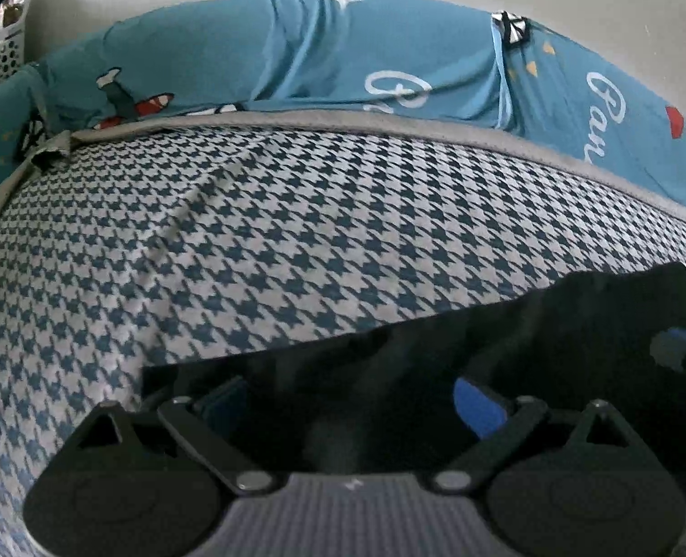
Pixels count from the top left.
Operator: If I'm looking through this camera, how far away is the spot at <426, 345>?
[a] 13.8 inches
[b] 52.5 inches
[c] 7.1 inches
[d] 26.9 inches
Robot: c
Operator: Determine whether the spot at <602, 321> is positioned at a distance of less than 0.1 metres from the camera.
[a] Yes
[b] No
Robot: b
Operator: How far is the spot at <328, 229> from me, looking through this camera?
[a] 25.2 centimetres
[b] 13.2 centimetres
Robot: a
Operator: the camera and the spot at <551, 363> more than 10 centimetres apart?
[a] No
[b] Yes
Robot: b
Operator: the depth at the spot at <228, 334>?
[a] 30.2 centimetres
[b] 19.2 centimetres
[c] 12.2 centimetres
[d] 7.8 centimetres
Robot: b
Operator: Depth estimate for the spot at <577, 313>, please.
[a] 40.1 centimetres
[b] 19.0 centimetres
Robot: b
